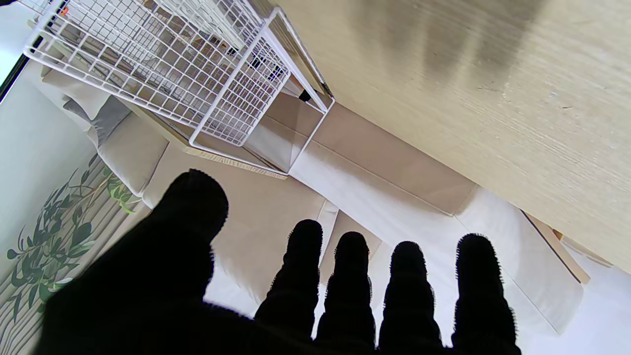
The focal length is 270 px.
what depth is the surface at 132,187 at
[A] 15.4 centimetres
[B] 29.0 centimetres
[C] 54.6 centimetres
[C] 54.6 centimetres
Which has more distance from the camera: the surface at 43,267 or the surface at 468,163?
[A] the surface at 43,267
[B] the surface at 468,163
[A] the surface at 43,267
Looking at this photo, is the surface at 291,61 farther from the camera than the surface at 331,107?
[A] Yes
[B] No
[B] No
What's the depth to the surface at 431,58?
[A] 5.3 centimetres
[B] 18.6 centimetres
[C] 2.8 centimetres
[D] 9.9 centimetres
[B] 18.6 centimetres
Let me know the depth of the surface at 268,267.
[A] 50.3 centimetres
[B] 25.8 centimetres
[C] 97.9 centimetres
[A] 50.3 centimetres
